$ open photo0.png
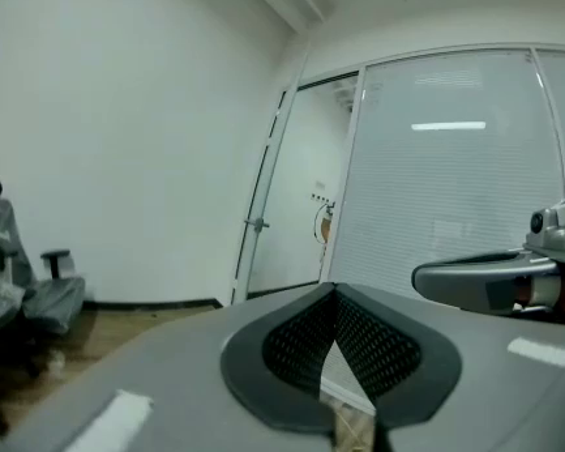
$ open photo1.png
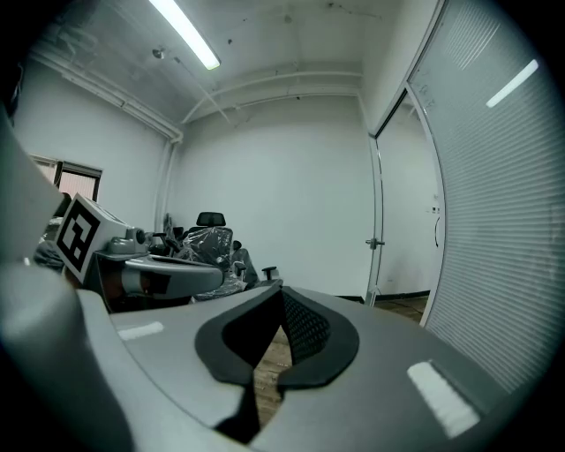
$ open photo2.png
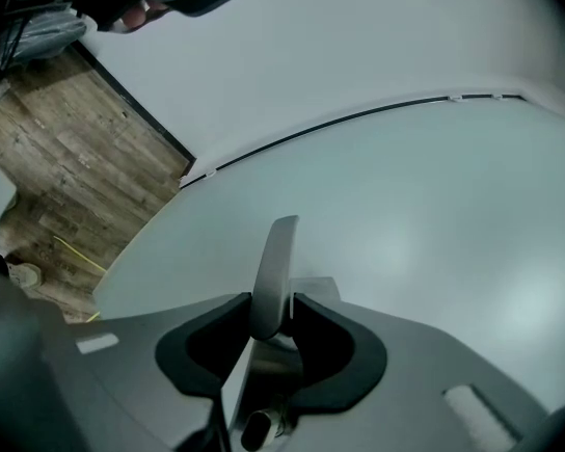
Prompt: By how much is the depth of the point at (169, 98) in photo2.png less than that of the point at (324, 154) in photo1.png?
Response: 1.11 m

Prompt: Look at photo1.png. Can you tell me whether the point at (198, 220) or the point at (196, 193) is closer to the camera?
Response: The point at (198, 220)

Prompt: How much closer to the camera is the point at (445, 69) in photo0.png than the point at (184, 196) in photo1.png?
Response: 1.45 m

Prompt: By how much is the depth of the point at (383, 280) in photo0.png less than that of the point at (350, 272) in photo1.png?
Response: 0.64 m

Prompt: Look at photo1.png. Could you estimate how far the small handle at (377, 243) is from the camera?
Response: 0.74 m

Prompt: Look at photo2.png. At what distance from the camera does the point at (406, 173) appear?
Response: 0.37 m

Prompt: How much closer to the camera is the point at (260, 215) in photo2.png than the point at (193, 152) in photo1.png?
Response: 1.64 m

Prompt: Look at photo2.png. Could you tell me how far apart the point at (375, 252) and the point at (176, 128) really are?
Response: 1.19 m

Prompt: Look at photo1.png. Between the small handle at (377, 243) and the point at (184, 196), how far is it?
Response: 2.91 m

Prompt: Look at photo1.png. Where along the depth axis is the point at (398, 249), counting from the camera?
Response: 1.29 m

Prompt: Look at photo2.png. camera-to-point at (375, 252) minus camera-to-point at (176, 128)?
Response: -0.44 m

